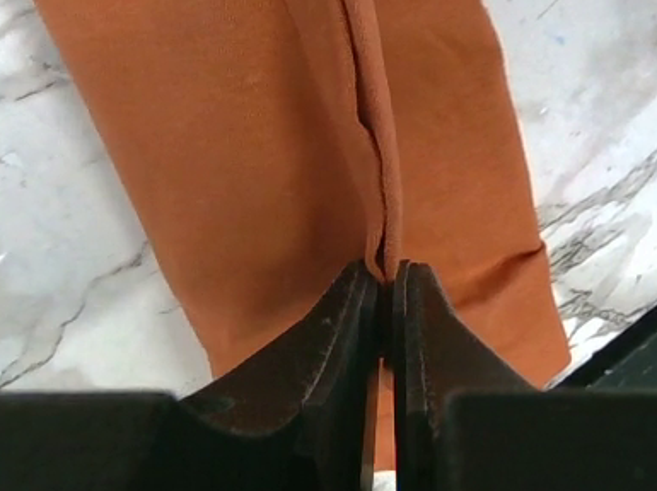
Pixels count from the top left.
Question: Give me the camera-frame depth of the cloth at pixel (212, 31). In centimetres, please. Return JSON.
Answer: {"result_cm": 13.4}

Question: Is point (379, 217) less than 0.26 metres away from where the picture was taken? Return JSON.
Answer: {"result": true}

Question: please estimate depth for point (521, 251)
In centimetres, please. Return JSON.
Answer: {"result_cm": 21.2}

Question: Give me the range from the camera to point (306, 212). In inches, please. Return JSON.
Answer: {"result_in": 6.3}

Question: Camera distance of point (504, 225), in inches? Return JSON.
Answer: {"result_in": 8.0}

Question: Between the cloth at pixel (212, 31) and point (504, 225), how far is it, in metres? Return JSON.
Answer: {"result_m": 0.110}

